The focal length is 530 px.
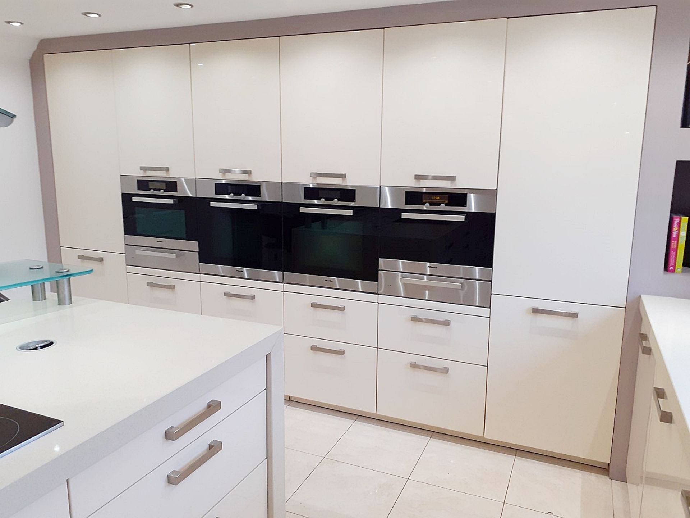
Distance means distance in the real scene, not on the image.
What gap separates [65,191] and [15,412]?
282cm

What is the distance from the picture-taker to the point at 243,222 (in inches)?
123

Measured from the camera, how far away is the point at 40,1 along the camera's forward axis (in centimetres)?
256

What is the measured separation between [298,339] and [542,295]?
54.1 inches

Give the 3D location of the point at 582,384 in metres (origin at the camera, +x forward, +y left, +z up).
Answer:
(2.51, -1.12, -0.59)

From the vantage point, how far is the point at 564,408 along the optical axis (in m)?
2.56

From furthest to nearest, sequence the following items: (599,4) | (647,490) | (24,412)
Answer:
1. (599,4)
2. (647,490)
3. (24,412)

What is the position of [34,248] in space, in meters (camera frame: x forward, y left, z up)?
(3.67, 2.14, 0.07)

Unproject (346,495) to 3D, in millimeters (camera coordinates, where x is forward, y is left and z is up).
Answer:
(2412, -6, -1071)

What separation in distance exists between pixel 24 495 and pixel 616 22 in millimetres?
2540

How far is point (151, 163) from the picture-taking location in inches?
129

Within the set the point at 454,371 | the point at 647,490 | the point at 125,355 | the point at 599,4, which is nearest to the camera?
the point at 125,355

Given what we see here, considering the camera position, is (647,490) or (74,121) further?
(74,121)

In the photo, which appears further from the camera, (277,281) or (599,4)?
(277,281)

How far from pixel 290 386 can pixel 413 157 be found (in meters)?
1.53

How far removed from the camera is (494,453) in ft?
9.00

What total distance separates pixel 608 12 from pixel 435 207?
1095 millimetres

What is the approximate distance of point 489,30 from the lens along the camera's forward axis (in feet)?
7.90

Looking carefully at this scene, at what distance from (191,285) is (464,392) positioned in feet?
5.78

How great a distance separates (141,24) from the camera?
2996mm

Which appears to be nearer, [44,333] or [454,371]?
[44,333]

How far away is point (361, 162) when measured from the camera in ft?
9.07

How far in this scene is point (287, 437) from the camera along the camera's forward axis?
287cm
